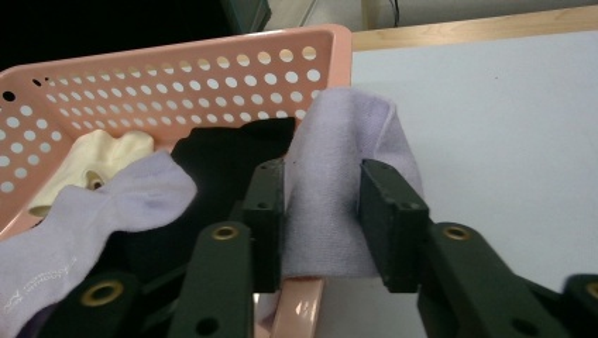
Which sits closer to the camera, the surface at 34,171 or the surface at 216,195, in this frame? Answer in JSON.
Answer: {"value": "surface at 216,195"}
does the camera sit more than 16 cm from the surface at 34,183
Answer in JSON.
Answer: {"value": true}
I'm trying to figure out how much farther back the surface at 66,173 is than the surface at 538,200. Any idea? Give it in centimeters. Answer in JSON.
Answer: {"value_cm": 7.0}
